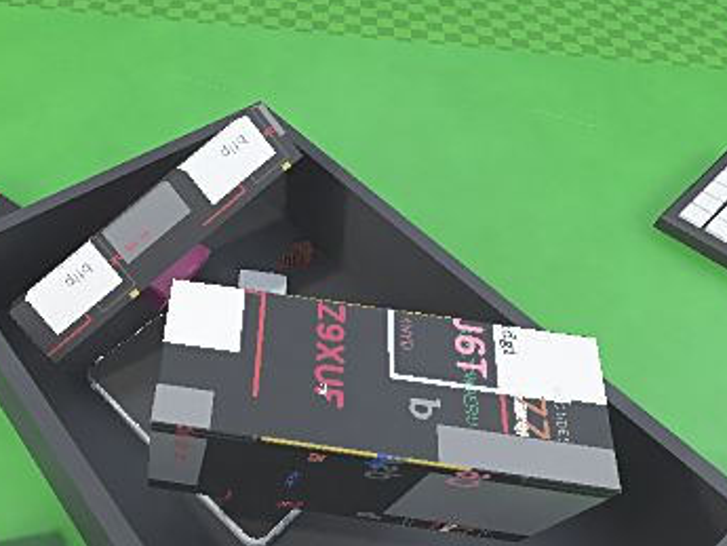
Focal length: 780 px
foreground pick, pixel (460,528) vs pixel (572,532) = Pixel (460,528).
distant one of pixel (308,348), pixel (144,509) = Pixel (144,509).
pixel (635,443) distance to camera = 450 mm.
